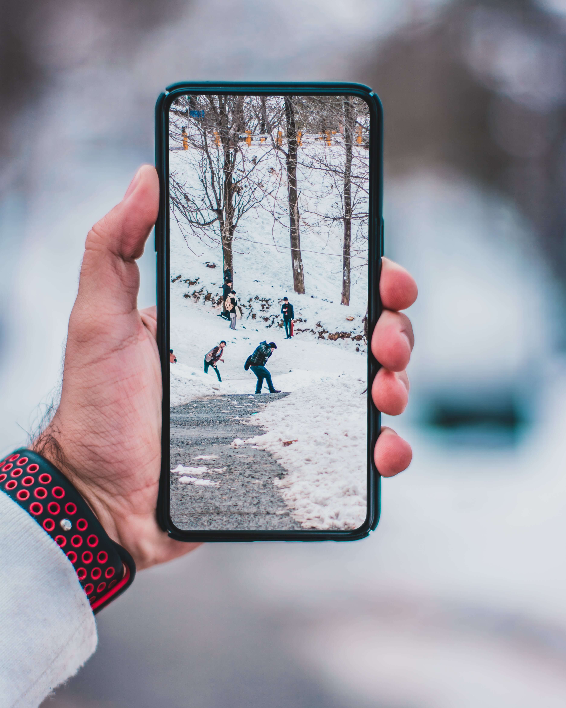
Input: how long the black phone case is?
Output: Around 161 mm, longest side.
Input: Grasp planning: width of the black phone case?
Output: That'd be about 78 mm.
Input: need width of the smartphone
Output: 79 mm wide.
